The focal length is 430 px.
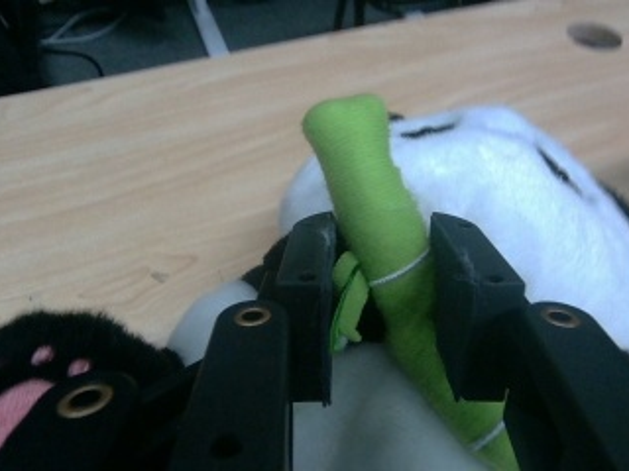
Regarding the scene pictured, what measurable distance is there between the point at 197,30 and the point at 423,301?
1750 mm

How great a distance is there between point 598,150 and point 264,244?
0.240 metres

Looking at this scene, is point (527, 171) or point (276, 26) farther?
point (276, 26)

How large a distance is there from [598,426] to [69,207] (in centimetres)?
28.8

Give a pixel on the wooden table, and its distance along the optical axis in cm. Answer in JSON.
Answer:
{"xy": [105, 165], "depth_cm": 28.9}

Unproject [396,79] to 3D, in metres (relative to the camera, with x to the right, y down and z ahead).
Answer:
(0.066, -0.126, 0.341)

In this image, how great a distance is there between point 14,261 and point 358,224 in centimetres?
23.2

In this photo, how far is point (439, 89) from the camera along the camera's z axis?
33.2 cm

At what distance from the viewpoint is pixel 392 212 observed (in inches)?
3.63

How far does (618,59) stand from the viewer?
35.4cm

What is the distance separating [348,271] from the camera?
0.094m

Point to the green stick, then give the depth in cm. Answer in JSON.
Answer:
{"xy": [378, 224], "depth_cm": 9.2}

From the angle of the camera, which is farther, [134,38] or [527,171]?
[134,38]

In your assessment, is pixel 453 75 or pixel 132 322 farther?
pixel 453 75

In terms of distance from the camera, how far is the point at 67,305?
22.7cm

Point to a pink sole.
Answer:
[12, 407]

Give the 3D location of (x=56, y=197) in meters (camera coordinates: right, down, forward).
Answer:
(-0.159, -0.024, 0.273)

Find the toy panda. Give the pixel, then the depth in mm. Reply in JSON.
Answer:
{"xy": [504, 207], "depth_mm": 105}

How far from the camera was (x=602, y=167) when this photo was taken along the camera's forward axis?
10.87 inches

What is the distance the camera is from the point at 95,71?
4.800ft

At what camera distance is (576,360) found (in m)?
0.058
